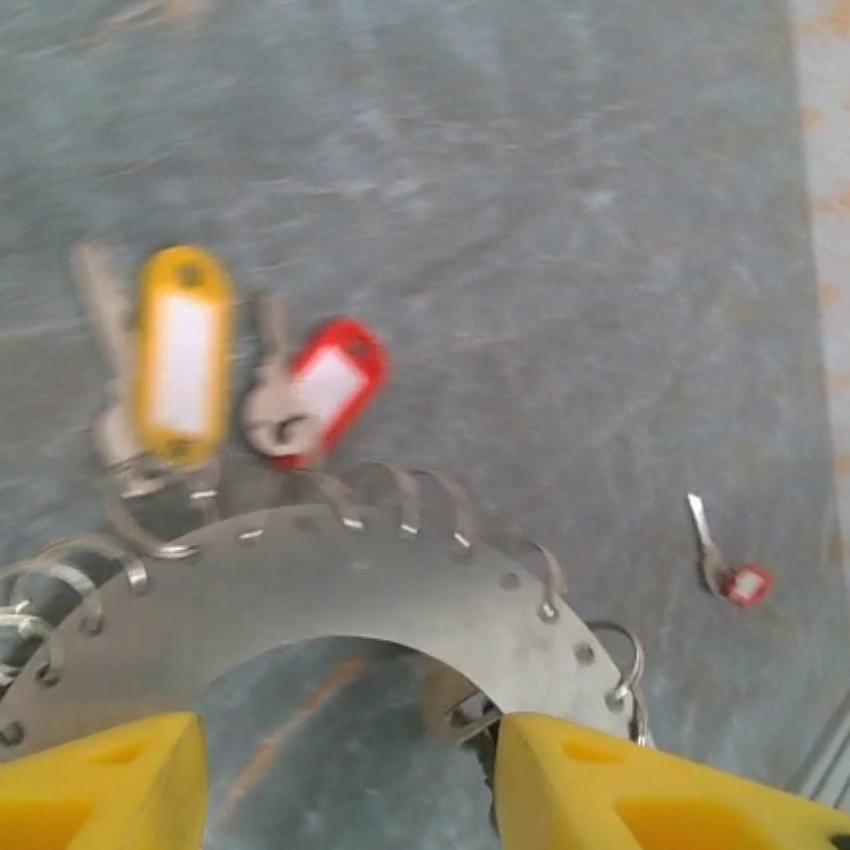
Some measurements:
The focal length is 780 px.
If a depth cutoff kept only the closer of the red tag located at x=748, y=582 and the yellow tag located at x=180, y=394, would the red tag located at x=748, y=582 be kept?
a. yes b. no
b
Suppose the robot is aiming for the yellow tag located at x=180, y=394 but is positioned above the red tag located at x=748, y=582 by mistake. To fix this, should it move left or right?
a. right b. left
b
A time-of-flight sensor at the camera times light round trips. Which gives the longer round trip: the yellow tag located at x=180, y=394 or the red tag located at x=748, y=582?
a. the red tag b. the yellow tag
a
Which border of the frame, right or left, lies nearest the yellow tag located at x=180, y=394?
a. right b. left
b
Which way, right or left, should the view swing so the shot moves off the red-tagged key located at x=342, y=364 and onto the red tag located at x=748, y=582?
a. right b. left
a
